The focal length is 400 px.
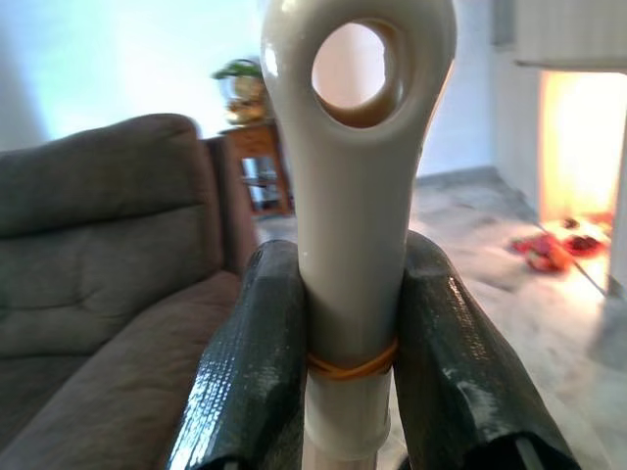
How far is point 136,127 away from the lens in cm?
87.7

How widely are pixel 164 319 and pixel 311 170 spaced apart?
829 millimetres

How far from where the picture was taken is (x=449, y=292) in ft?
0.227

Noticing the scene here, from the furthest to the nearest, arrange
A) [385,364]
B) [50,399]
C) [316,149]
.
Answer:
[50,399] > [385,364] > [316,149]

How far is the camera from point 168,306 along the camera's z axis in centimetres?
82.8

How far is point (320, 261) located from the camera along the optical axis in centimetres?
7.1

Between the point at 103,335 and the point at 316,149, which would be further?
the point at 103,335

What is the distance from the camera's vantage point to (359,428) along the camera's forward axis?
0.093 meters

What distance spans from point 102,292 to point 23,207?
26.5cm

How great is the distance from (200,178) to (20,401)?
58.3cm

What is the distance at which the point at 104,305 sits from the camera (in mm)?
876

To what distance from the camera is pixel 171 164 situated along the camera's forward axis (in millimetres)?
858

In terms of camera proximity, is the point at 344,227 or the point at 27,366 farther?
the point at 27,366

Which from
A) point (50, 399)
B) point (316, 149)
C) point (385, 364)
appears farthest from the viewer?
point (50, 399)

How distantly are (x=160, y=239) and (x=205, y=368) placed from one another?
0.864 metres

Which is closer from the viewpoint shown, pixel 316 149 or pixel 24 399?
pixel 316 149

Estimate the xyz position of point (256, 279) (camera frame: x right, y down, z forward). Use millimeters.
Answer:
(-10, 8, 71)

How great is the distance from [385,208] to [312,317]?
0.027m

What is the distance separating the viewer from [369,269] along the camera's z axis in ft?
0.230

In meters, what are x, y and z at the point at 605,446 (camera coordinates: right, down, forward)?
(0.648, 0.470, 0.888)

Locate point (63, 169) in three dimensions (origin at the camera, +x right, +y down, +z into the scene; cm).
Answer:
(-54.6, -14.1, 86.3)

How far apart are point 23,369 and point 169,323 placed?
14.83 inches

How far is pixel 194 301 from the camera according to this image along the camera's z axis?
833 millimetres
